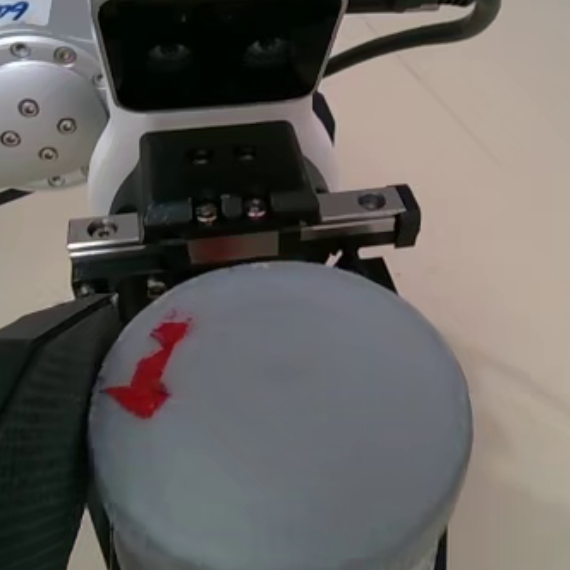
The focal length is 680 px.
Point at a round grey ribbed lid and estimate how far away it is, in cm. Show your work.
Location: (294, 474)
Endpoints: (91, 437), (471, 437)
Apparent size = 471 − 91 = 380 px
Real size ≈ 4.7 cm
Distance = focal length × real size / apparent size = 680 × 4.7 / 380 = 8.4 cm
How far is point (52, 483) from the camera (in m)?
0.07
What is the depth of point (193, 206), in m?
0.14
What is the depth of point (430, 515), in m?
0.08
